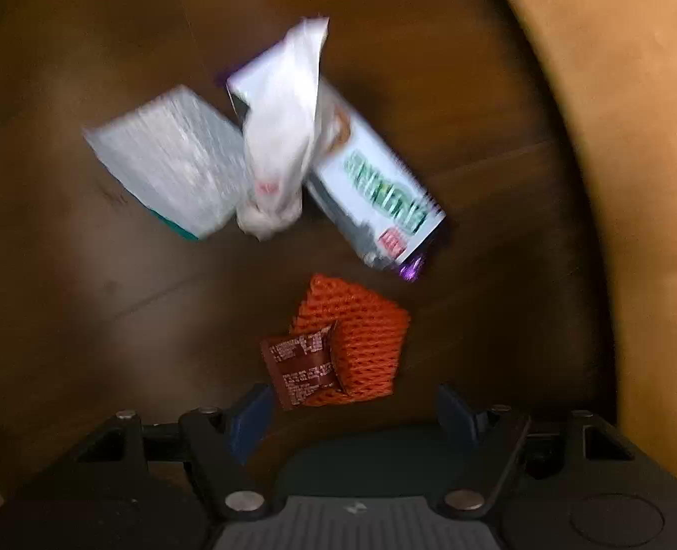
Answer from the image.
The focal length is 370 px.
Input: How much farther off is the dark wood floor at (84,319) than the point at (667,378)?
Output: approx. 8.0 centimeters
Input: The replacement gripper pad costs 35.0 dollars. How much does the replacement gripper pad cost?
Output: The replacement gripper pad costs 35.0 dollars.
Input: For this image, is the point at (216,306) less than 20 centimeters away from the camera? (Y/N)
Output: N
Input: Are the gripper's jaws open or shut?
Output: Open
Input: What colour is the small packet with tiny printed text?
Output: The small packet is dark reddish-brown.
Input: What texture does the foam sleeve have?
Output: It has a net-like mesh texture.
